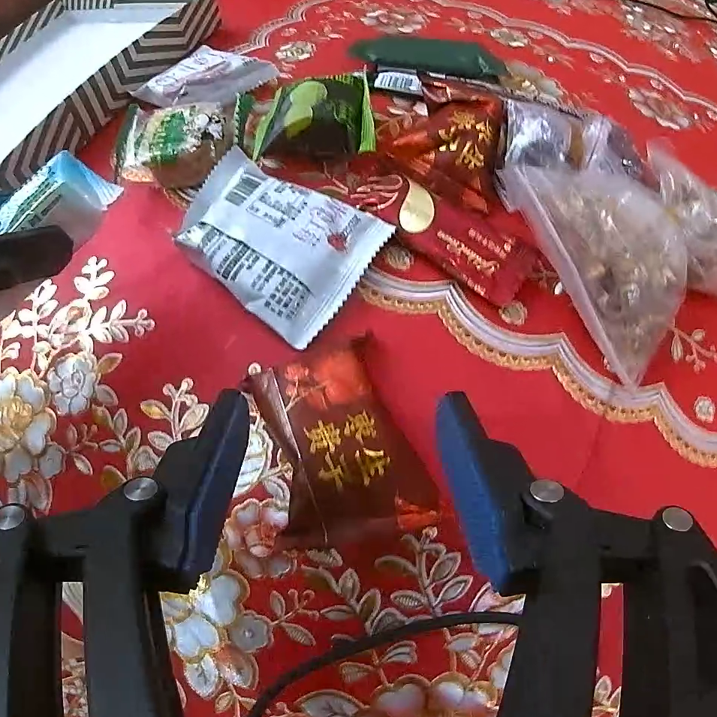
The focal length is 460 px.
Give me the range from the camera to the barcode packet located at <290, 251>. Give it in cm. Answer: 17.3 cm
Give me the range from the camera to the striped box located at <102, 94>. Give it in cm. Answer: 23.9 cm
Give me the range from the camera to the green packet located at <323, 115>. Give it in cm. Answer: 19.5 cm
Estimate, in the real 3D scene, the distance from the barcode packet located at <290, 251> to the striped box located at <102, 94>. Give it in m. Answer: 0.179 m
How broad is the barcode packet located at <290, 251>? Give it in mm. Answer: 54 mm
